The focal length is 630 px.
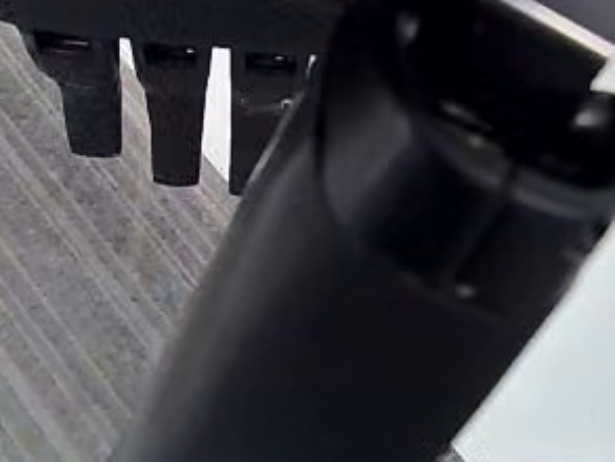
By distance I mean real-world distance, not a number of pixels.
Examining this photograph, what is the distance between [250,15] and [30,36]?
0.145 ft

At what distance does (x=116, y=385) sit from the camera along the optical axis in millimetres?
626

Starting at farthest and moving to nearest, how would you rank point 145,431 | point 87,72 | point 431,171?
1. point 87,72
2. point 145,431
3. point 431,171

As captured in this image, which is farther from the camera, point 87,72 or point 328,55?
point 87,72

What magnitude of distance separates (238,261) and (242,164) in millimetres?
71

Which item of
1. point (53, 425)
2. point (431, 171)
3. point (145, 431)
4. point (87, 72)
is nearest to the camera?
point (431, 171)

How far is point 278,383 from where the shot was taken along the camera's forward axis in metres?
0.062

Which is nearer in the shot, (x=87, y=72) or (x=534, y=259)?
(x=534, y=259)

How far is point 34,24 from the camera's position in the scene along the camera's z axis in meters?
0.074

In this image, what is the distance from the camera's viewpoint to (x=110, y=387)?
62.5 cm

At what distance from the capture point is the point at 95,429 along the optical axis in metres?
0.612

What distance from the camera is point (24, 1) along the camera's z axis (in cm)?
6.7

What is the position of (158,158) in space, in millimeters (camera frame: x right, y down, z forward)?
(-36, -18, 151)

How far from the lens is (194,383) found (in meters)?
0.066

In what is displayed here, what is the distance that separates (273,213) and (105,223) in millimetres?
648

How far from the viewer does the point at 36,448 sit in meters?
0.602

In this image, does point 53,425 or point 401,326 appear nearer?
point 401,326

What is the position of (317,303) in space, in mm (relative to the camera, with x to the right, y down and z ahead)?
(1, 6, 57)

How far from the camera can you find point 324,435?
0.209 ft

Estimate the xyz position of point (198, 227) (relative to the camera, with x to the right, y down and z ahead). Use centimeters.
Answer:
(-11.9, -0.5, 68.2)

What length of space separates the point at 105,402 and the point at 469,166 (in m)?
0.632

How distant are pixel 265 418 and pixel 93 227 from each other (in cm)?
64.3
